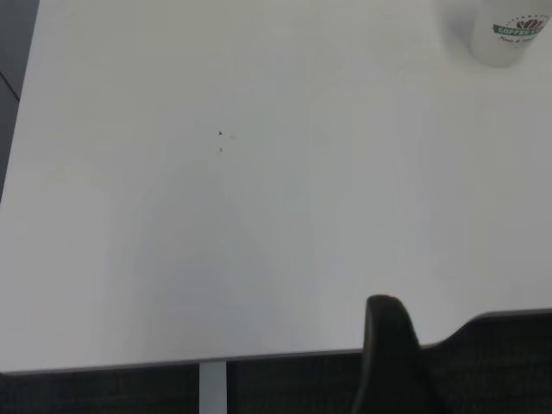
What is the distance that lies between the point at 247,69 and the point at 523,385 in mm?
1081

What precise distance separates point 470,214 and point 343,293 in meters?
0.152

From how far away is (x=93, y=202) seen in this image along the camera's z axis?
1.734 ft

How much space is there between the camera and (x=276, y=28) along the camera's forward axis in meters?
0.632

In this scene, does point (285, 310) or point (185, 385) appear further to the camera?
point (185, 385)

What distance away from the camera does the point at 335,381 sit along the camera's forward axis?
1295 millimetres

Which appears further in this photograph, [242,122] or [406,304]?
[242,122]

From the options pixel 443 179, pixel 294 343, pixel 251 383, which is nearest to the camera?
pixel 294 343

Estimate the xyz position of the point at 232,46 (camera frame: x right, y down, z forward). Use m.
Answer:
(-0.058, -0.196, 0.620)

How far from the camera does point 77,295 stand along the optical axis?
48.5 centimetres

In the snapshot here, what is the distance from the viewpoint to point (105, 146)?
558 millimetres

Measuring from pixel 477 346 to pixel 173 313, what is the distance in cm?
105.3

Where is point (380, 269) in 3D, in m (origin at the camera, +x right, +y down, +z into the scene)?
(0.093, 0.053, 0.495)

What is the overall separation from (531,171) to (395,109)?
15.2cm

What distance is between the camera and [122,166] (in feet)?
1.795

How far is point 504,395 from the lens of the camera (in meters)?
1.270

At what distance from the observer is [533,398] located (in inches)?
49.92

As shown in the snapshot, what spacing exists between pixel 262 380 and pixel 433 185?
0.899 metres

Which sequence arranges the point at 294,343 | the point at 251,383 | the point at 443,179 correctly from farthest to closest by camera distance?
1. the point at 251,383
2. the point at 443,179
3. the point at 294,343

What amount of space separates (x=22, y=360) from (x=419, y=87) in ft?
1.579

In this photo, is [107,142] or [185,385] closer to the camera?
[107,142]

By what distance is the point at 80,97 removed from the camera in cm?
58.7

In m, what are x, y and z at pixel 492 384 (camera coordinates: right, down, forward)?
(0.504, 0.411, 1.280)
